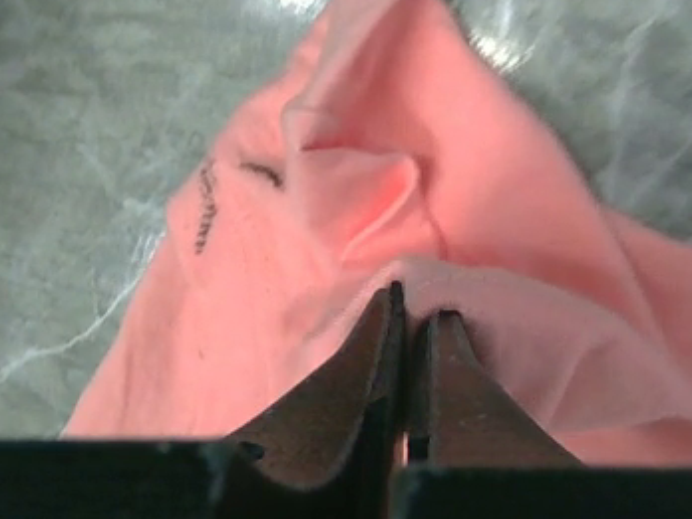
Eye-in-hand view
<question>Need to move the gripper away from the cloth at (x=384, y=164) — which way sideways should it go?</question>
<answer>right</answer>
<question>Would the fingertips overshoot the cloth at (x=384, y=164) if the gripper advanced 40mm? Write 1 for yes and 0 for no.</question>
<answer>0</answer>
